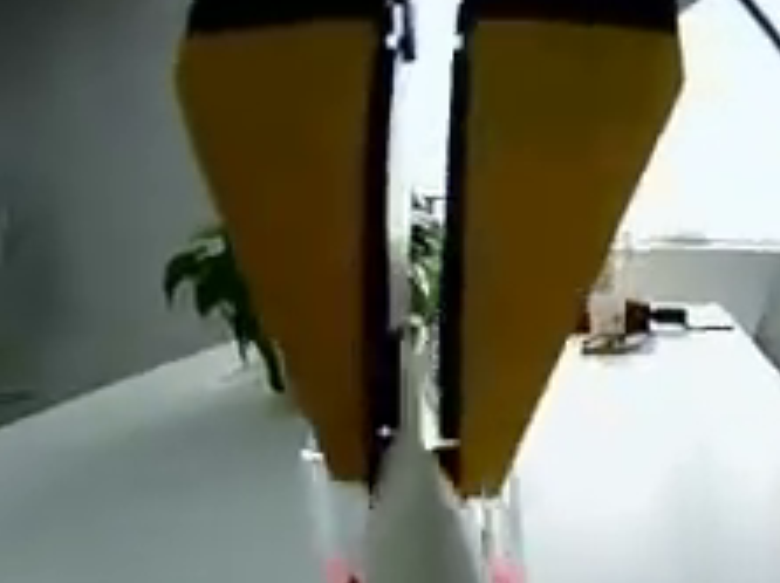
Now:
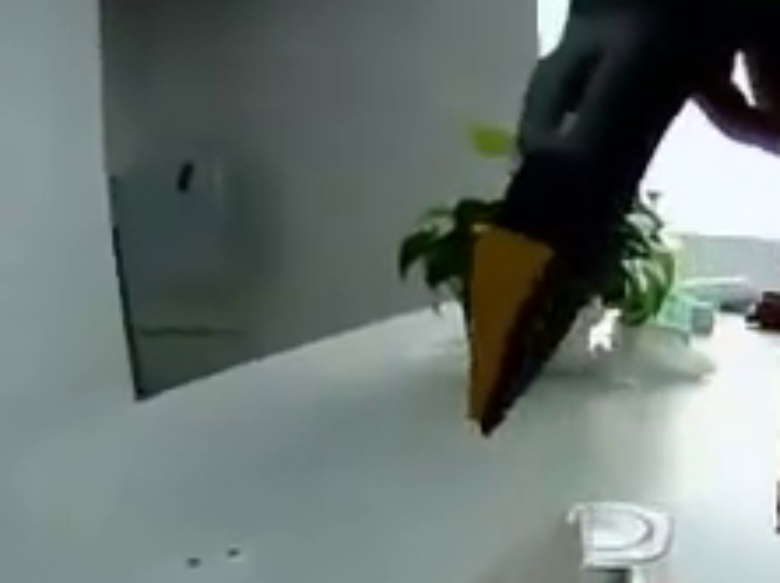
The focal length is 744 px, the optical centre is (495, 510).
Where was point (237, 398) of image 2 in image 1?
[9, 452]
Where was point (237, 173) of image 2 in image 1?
[15, 234]
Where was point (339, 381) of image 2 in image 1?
[114, 423]
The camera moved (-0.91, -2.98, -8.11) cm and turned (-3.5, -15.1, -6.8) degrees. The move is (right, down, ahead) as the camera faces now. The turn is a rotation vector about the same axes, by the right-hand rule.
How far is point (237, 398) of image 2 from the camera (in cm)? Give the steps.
In image 1: (9, 452)
Lens distortion: too large to triangulate
Estimated depth ≈ 105.3 cm
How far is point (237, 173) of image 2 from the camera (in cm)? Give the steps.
In image 1: (15, 234)
Lens distortion: too large to triangulate
Estimated depth ≈ 307.3 cm
